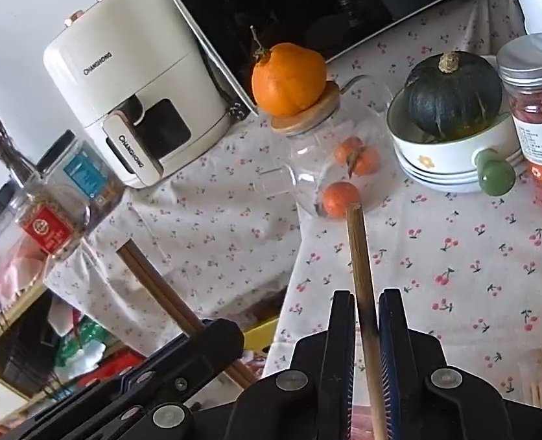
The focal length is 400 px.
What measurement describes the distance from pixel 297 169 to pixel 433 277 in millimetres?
184

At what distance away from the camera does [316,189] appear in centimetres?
44.2

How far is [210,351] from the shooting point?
0.151 m

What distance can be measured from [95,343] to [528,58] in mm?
854

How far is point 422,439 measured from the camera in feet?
0.202

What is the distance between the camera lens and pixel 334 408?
7.2 centimetres

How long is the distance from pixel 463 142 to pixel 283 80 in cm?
17.5

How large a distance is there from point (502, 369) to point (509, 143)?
18.5cm

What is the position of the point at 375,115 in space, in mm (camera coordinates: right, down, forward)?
(112, -116, 419)

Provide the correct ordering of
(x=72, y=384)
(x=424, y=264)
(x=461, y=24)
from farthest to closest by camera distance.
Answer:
(x=72, y=384) > (x=461, y=24) > (x=424, y=264)

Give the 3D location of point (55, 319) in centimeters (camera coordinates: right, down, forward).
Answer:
(-53.8, 23.8, 85.5)

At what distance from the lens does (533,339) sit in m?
0.228

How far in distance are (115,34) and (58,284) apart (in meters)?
0.466

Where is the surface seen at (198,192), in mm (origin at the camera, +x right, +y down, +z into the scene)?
(-113, -41, 614)

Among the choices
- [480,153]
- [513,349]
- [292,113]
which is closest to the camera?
[513,349]

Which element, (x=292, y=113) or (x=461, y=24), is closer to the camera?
(x=292, y=113)

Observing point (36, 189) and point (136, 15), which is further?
point (36, 189)

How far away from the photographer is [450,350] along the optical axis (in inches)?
10.50

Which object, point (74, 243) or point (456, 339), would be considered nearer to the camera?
point (456, 339)

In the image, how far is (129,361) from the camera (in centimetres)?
92.1

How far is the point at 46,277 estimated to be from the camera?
2.289 ft

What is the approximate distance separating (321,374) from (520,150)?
0.299 metres

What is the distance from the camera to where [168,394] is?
13.1 cm
